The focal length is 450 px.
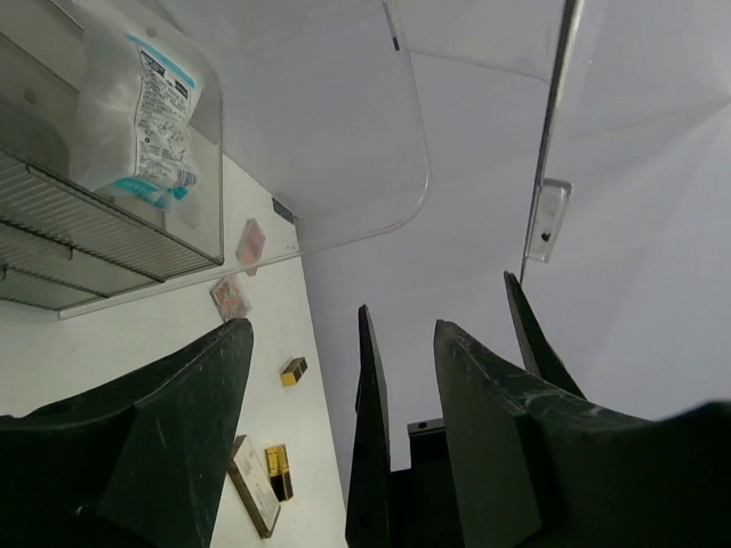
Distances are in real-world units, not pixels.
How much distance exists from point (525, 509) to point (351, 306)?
3.127 feet

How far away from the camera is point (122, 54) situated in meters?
0.286

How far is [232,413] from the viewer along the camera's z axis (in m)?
0.128

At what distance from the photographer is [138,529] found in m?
0.078

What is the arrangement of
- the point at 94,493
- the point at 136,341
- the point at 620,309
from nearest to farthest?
1. the point at 94,493
2. the point at 136,341
3. the point at 620,309

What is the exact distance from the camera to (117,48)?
28.7cm

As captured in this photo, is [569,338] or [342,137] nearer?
[342,137]

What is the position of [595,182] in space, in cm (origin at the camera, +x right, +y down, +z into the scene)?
(51.0, -20.6, 95.1)

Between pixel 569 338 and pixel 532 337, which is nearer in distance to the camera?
pixel 532 337

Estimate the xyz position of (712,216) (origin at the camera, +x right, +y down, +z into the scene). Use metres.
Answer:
(0.706, -0.123, 0.881)

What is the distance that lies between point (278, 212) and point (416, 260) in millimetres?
320

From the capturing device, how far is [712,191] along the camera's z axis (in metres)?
0.892

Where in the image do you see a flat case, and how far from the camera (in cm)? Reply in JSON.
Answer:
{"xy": [251, 485], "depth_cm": 56.3}

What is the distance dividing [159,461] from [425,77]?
0.703m

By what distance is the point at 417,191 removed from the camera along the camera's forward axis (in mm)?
1040

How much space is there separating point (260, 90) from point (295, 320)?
16.74 inches

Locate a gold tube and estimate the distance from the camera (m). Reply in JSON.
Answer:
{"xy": [294, 370], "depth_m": 0.757}

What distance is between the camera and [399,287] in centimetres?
100.3

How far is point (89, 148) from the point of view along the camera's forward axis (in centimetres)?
24.7
